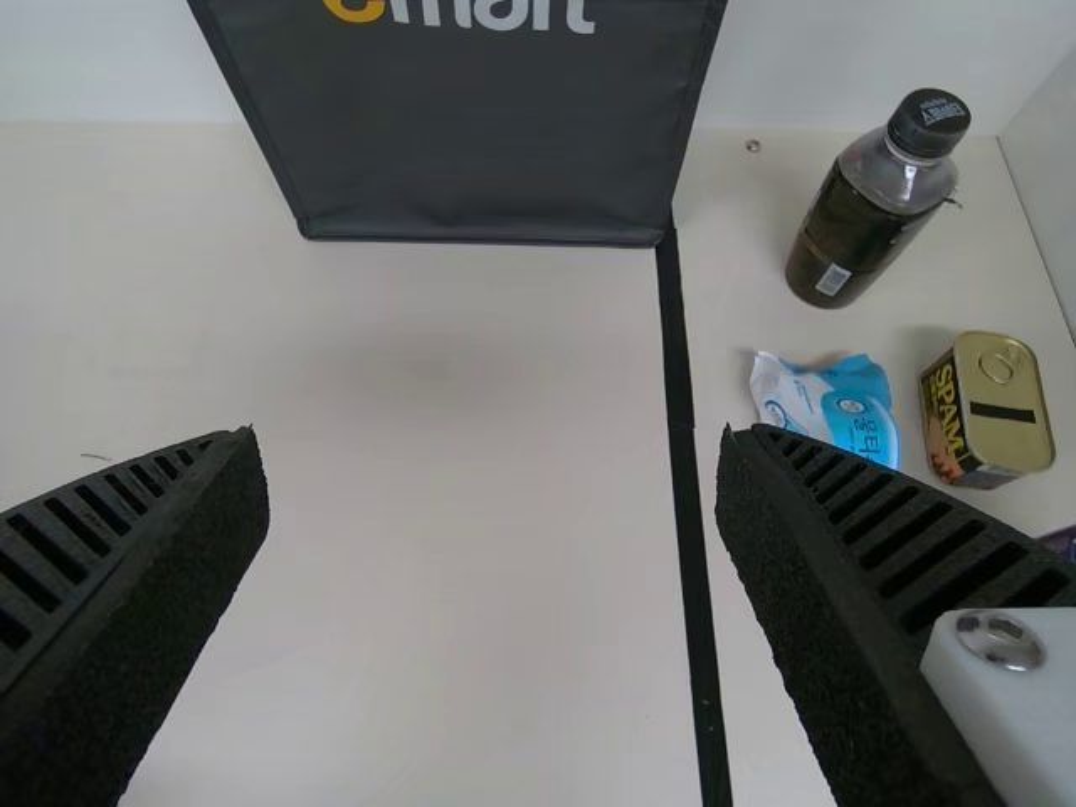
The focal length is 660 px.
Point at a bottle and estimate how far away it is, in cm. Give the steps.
Location: (866, 221)
Opposite edges: (787, 284), (968, 111)
Size in pixels = √((968 − 787)² + (284 − 111)²) = 250 px
True size ≈ 17.0 cm
Depth = focal length × true size / size in pixels = 660 × 17.0 / 250 = 44.9 cm
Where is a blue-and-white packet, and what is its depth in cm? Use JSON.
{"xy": [841, 406], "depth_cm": 42.8}
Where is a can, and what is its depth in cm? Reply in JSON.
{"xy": [991, 412], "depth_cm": 44.2}
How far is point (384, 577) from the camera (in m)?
0.429
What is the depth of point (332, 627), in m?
0.414
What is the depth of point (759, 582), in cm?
9.6
